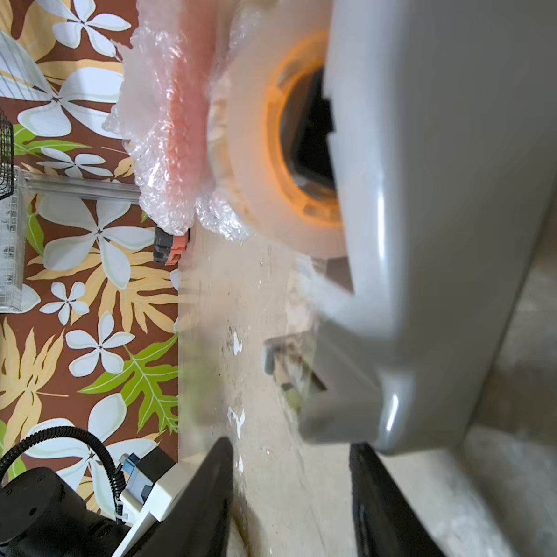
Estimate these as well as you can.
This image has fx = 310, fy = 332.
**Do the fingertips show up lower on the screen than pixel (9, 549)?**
No.

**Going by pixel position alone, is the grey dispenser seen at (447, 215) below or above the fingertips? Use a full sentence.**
In the frame, the grey dispenser seen at (447, 215) is above the fingertips.

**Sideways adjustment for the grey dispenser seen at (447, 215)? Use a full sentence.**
The off-center distance of the grey dispenser seen at (447, 215) from the gripper centerline is 30 millimetres right.

